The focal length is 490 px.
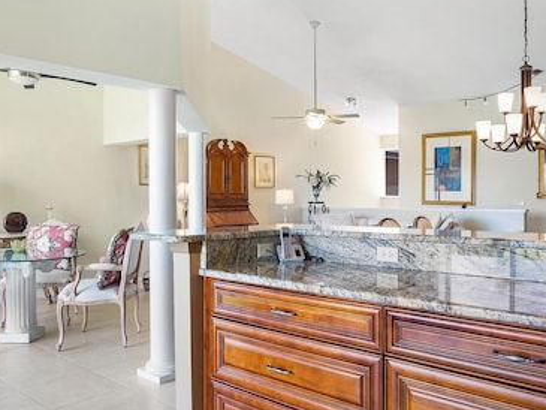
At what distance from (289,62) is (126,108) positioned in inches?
113

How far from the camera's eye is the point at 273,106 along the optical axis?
8.90 m

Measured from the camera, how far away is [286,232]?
2.75 m

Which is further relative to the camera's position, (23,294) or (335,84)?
(335,84)

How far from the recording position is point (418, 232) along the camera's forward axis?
247 centimetres

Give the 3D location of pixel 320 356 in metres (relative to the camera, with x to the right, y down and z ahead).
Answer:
(0.19, 0.61, 1.98)

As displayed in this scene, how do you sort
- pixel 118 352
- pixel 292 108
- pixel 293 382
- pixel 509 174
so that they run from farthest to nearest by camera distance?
pixel 292 108 > pixel 509 174 > pixel 118 352 > pixel 293 382

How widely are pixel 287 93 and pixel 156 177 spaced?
594cm

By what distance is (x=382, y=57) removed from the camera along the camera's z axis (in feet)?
23.1

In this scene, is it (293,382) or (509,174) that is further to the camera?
(509,174)

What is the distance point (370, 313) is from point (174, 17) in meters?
2.63

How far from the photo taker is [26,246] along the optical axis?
533 cm

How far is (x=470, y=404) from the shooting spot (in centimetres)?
159

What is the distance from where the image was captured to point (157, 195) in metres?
3.66

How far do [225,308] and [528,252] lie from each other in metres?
1.36

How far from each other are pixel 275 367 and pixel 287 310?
0.89ft

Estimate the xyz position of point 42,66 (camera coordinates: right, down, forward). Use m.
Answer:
(-1.33, -0.80, 2.85)

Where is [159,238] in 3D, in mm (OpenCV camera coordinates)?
(-573, 169, 2493)

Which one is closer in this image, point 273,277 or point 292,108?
point 273,277

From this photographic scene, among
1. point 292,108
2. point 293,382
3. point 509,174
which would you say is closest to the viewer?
point 293,382

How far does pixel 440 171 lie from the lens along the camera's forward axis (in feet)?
27.2

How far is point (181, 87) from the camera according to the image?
357cm

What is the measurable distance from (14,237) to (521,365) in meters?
5.66
